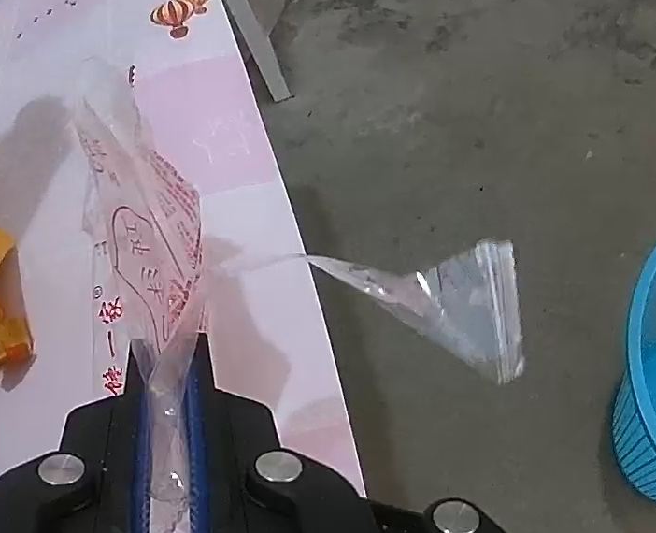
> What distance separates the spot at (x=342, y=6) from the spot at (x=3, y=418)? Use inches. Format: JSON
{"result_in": 40.8}
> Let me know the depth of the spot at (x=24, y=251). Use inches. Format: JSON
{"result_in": 9.2}
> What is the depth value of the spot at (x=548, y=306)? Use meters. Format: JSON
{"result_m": 0.652}
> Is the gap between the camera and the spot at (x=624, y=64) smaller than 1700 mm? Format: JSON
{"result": true}
